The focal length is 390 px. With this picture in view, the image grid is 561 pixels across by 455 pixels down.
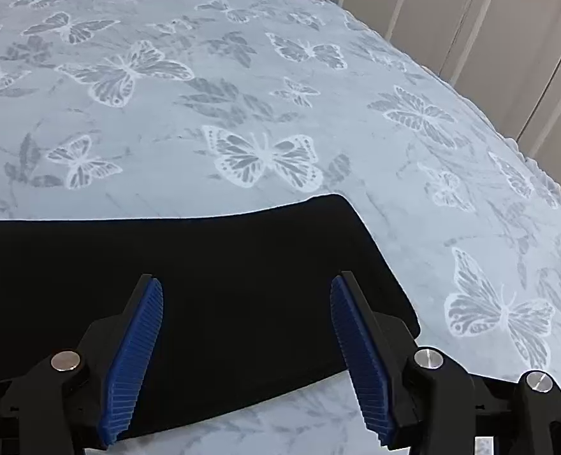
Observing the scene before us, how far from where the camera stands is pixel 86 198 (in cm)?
28.3

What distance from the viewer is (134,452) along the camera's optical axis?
178 millimetres

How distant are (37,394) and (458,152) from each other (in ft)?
1.639

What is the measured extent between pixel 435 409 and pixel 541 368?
0.296m

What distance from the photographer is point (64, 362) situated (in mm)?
73

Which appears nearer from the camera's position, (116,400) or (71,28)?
(116,400)

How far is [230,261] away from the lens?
26.3 centimetres

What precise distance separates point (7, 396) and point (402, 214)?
13.43 inches

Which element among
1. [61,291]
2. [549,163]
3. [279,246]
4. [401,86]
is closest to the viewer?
[61,291]

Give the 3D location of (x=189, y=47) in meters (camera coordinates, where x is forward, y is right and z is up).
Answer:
(0.499, -0.124, 0.250)

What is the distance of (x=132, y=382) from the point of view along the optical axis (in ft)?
0.283

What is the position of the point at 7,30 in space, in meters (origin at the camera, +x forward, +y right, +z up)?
(0.448, -0.421, 0.298)

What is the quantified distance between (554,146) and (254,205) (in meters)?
1.080

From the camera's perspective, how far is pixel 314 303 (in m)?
0.256

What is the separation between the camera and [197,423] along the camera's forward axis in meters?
0.199

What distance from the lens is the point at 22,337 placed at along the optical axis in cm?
19.2

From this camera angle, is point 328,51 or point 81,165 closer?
point 81,165

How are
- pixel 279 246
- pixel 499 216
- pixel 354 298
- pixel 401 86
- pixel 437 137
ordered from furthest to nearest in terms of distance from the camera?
pixel 401 86
pixel 437 137
pixel 499 216
pixel 279 246
pixel 354 298

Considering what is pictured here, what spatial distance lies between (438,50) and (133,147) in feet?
4.382

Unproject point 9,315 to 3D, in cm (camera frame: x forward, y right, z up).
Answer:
(19.7, -16.4, -5.9)

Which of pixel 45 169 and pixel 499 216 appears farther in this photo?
pixel 499 216

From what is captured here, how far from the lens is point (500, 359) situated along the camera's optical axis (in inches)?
10.61

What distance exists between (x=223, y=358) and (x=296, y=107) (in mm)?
314
